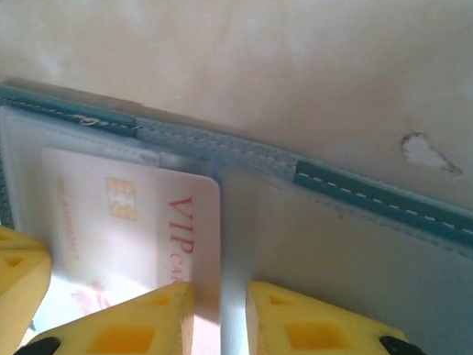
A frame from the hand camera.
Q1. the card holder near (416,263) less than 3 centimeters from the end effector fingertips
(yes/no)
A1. No

